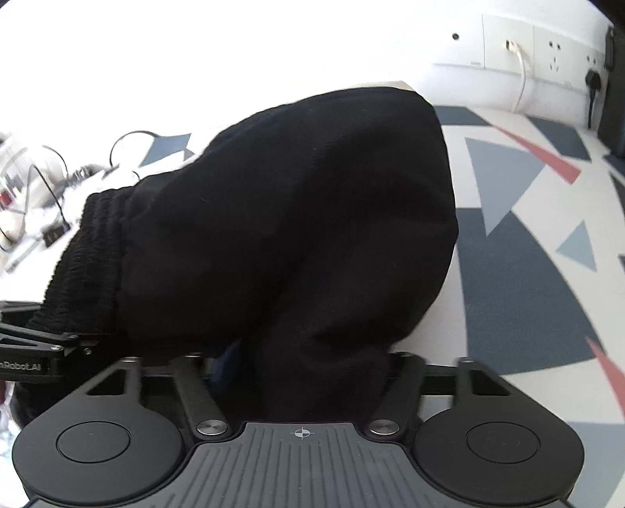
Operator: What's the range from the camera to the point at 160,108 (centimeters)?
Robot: Roughly 43.3 centimeters.
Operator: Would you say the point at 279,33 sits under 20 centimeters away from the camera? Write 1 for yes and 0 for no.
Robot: 0
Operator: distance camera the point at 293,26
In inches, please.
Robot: It's roughly 11.8 inches from the lens.
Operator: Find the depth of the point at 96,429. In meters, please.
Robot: Estimated at 0.048 meters.
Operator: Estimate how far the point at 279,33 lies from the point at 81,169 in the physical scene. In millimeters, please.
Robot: 551 millimeters or so.
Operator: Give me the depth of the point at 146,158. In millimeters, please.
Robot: 449 millimeters from the camera.
